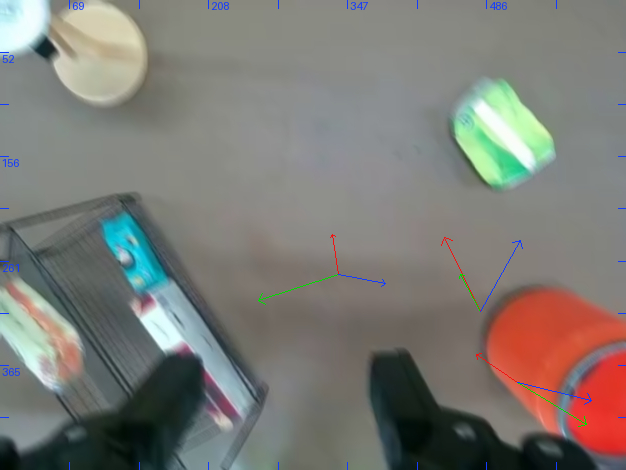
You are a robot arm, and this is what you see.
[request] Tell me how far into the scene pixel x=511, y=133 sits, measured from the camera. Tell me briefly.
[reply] Depth: 56.1 centimeters.
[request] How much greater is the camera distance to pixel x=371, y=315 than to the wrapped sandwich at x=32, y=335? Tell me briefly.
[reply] Roughly 19.6 centimeters farther from the camera.
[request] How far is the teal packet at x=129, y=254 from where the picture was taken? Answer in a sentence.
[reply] The camera is 61.3 centimeters from the teal packet at x=129, y=254.
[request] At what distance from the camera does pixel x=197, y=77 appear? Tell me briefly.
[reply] Roughly 62.0 centimeters from the viewpoint.
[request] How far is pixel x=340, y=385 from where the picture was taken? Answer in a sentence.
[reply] It's about 68.0 centimeters away.
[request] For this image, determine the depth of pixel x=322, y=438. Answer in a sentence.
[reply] Pixel x=322, y=438 sits about 69.6 centimeters away.
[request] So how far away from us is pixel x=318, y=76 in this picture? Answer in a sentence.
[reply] I'd estimate 61.1 centimeters.
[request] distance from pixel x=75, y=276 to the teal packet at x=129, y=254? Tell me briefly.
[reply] Around 14.2 centimeters, point to point.
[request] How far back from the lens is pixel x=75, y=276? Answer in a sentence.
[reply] The camera is 67.3 centimeters from pixel x=75, y=276.
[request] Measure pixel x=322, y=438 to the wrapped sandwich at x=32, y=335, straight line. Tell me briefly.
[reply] Close to 48.6 centimeters.
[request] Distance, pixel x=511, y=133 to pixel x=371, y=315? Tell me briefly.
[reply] Estimated: 35.3 centimeters.
